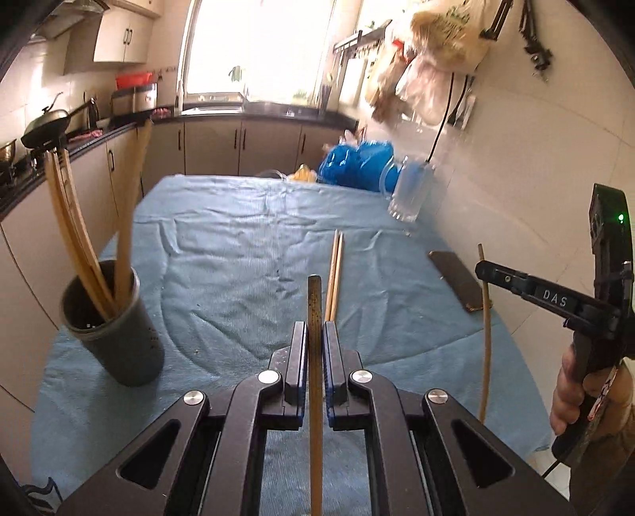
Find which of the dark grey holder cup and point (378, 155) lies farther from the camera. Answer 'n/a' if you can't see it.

point (378, 155)

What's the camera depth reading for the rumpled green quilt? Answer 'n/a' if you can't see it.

n/a

